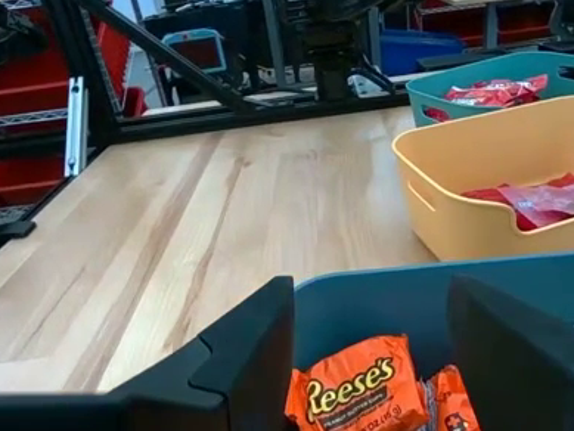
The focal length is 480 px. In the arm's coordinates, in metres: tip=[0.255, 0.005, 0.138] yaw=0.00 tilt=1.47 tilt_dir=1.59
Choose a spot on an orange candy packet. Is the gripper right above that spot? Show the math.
Orange candy packet: pixel (353, 397)
Spot straight below the gripper: below the picture
Error right in the picture ≈ -0.014 m
Error up in the picture ≈ 0.062 m
Picture right, in the arm's axes = (cos(yaw), sin(yaw)) = (cos(0.00), sin(0.00)) = (1.000, 0.000)
Picture up, in the arm's axes = (-sin(yaw), cos(yaw)) = (0.000, 1.000)
Move = error right × picture right + error up × picture up = -0.014 × (1.000, 0.000) + 0.062 × (0.000, 1.000) = (-0.014, 0.062) m
Goal = tip + move = (0.255, 0.005) + (-0.014, 0.062) = (0.241, 0.067) m
Length of the move = √((-0.014)² + 0.062²) = 0.064 m
Lined up (within 0.02 m)? 0.064 ≥ 0.02, so no
